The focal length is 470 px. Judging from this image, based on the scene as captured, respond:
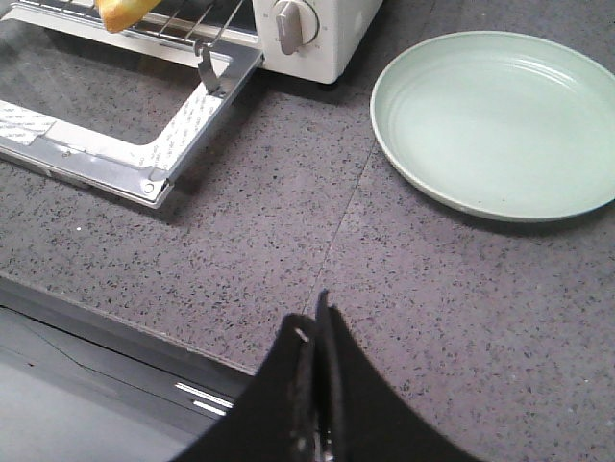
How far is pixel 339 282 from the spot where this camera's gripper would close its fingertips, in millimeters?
195

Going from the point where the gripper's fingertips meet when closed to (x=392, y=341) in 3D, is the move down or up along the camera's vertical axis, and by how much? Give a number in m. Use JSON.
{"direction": "down", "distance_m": 0.041}

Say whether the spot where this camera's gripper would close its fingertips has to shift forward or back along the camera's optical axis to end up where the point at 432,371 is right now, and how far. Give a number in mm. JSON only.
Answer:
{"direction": "forward", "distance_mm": 159}

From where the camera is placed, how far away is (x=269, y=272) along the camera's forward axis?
1.040 ft

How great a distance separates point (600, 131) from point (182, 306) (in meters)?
0.33

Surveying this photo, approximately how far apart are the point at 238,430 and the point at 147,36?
1.323ft

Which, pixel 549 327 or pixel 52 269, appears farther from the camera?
pixel 52 269

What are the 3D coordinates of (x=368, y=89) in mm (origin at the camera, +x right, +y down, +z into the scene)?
(57, -115, 419)

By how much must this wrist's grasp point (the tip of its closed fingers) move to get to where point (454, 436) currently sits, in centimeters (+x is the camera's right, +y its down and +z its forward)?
(7.7, 8.4, 13.9)

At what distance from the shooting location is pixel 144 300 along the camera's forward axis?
1.013ft

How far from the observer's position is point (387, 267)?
0.32m

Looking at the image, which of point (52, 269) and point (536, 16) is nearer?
point (52, 269)

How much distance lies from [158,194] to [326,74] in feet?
0.54

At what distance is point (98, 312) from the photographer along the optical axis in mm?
305

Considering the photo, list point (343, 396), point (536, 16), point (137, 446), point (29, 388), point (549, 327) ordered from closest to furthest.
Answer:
point (343, 396), point (549, 327), point (536, 16), point (137, 446), point (29, 388)

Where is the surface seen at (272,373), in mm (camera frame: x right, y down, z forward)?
(-6, 27, 85)

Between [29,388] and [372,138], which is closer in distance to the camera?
[372,138]

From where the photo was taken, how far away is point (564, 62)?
1.293ft

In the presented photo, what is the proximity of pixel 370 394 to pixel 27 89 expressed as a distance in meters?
0.47

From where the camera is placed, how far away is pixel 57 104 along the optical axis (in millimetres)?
422

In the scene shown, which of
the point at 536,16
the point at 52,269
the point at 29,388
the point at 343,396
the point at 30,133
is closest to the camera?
the point at 343,396

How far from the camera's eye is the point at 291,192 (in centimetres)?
35.6

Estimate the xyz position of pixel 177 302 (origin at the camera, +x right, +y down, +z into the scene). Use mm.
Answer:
(-82, 54, 307)

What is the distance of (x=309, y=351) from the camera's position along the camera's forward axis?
0.09 metres

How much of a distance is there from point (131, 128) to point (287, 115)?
13.3 cm

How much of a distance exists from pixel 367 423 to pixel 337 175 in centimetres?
30.1

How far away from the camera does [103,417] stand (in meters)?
1.05
